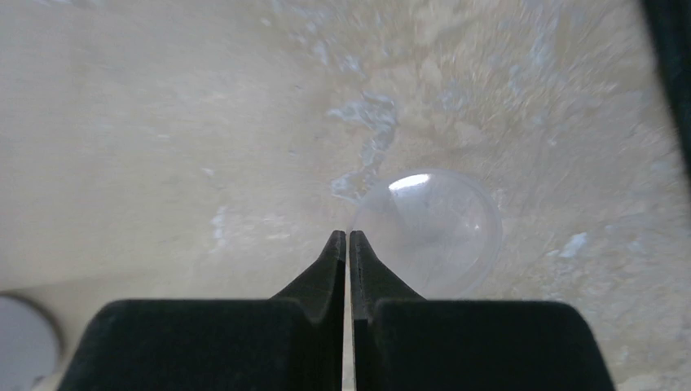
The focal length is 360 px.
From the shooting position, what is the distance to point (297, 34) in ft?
0.523

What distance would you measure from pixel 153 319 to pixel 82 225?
214mm

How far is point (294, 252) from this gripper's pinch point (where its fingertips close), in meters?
0.055

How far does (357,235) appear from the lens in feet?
0.460

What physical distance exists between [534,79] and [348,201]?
103 millimetres

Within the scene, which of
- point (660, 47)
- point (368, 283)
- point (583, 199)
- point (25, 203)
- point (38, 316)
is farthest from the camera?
point (38, 316)

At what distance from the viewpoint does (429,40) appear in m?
0.156

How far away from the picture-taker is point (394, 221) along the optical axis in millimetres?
184

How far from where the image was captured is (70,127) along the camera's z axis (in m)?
0.181

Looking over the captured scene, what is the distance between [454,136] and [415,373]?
15.1 cm

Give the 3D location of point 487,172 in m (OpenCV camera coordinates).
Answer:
(0.066, -0.014, 0.172)

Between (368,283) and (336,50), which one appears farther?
(336,50)

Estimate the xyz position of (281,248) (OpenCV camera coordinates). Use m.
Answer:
(-0.039, 0.026, 0.194)

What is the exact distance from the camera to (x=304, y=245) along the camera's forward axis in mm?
193

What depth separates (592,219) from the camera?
6.92 inches

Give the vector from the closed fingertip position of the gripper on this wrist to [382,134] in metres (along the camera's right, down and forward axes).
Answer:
(0.016, -0.047, 0.021)

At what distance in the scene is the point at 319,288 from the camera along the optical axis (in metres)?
0.086

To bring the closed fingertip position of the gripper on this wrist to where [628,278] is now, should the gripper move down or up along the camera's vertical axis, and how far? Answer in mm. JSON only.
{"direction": "down", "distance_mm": 25}

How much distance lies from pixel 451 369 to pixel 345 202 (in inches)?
6.04

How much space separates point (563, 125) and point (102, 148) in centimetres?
23.0

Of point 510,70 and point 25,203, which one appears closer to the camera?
point 510,70

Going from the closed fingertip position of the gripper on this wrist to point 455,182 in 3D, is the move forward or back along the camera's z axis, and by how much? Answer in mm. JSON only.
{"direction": "forward", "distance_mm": 25}

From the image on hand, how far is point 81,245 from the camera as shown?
0.669 ft

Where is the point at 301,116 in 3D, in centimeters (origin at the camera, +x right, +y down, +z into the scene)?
(-2.4, -4.1, 17.1)

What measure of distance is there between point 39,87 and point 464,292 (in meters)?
0.244

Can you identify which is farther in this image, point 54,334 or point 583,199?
point 54,334

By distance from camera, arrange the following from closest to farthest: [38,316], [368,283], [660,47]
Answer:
[368,283], [660,47], [38,316]
